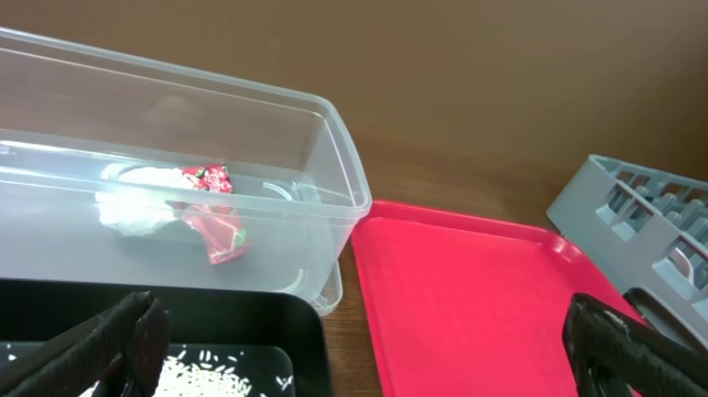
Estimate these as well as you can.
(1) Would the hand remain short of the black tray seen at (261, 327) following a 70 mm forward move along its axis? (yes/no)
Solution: Yes.
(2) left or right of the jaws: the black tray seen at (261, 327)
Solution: Left.
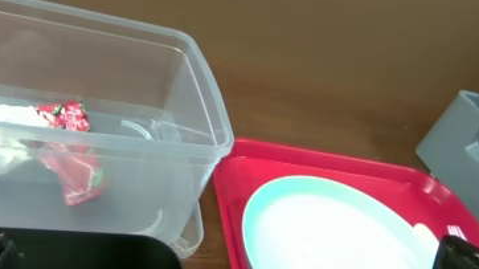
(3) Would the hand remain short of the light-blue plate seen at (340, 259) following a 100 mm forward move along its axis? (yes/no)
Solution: Yes.
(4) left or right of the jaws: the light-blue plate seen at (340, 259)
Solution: Right.
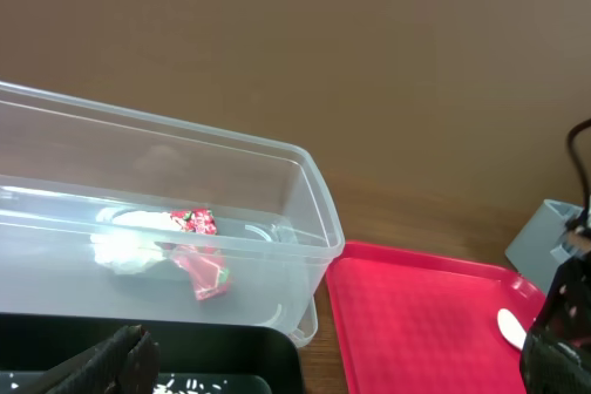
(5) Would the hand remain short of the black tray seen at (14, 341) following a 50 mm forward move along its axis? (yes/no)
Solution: Yes.
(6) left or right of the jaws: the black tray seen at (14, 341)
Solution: Left.
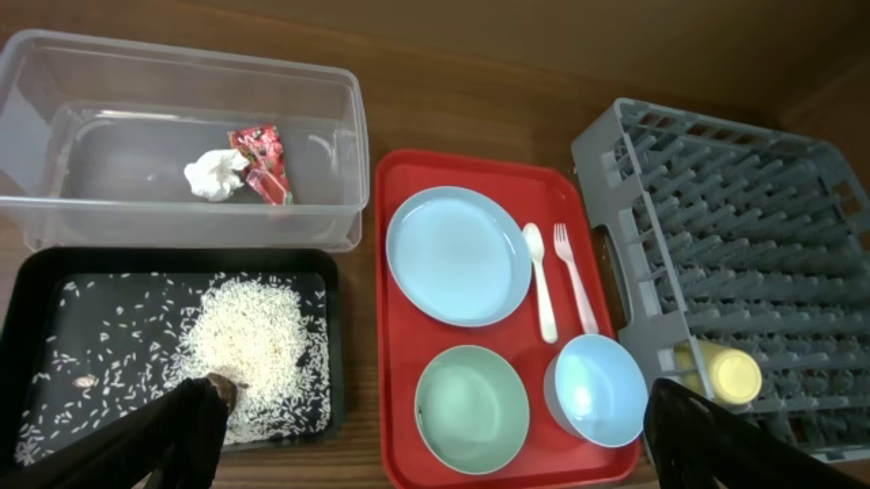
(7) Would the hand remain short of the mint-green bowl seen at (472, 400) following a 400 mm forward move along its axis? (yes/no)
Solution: No.
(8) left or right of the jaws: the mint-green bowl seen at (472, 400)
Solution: Right.
